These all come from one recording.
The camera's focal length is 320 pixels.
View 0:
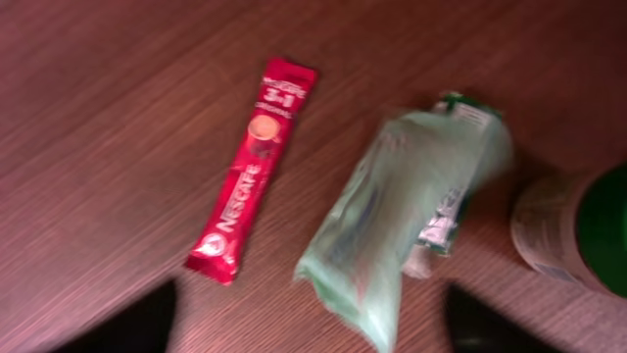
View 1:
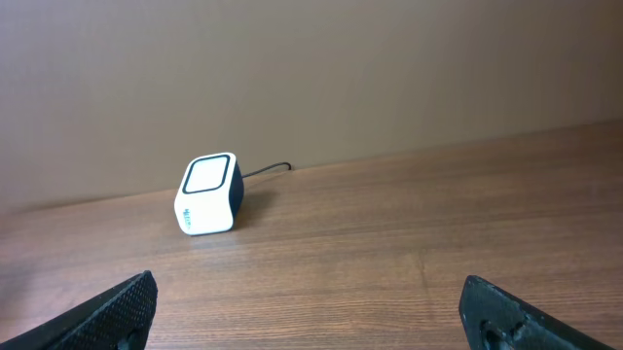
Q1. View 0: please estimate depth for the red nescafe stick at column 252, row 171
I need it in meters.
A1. Approx. 0.214 metres

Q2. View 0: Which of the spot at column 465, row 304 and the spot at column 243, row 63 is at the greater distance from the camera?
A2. The spot at column 243, row 63

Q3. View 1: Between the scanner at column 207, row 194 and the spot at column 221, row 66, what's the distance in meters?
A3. Approx. 0.242 metres

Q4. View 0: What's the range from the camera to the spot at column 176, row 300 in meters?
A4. Approx. 0.087 metres

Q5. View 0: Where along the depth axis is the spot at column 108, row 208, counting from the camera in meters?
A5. Approx. 0.230 metres

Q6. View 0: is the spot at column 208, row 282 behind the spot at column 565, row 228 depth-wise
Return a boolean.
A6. True

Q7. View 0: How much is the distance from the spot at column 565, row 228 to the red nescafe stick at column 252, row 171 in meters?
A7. Approx. 0.178 metres

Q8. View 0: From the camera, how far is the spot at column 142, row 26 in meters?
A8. Approx. 0.247 metres

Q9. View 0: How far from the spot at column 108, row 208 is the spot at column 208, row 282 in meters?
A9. Approx. 0.093 metres

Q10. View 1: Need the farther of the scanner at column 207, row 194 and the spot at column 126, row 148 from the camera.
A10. The spot at column 126, row 148

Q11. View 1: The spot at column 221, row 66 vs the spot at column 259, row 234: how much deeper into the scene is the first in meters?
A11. Approx. 0.106 metres

